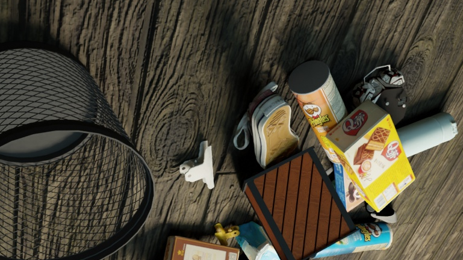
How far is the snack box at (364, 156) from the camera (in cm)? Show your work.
Edge pixels: (347, 114), (401, 192)
Physical span across the view ≈ 18.2 cm
Span in the image = √((401 − 347)² + (192 − 114)²) = 95 px
Focal length ≈ 550 px
Depth = focal length × physical span ÷ span in the image = 550 × 18.2 ÷ 95 = 105.4 cm
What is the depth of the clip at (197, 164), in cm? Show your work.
Edge pixels: (207, 141), (207, 188)
Physical span across the view ≈ 8.4 cm
Span in the image = 188 − 141 = 47 px
Depth = focal length × physical span ÷ span in the image = 550 × 8.4 ÷ 47 = 98.3 cm
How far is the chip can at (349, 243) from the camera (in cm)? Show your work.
Edge pixels: (316, 254), (391, 244)
Physical span across the view ≈ 18.4 cm
Span in the image = √((391 − 316)² + (254 − 244)²) = 76 px
Depth = focal length × physical span ÷ span in the image = 550 × 18.4 ÷ 76 = 133.2 cm
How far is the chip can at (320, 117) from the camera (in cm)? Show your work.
Edge pixels: (290, 73), (339, 162)
Physical span across the view ≈ 18.9 cm
Span in the image = √((339 − 290)² + (162 − 73)²) = 102 px
Depth = focal length × physical span ÷ span in the image = 550 × 18.9 ÷ 102 = 101.9 cm
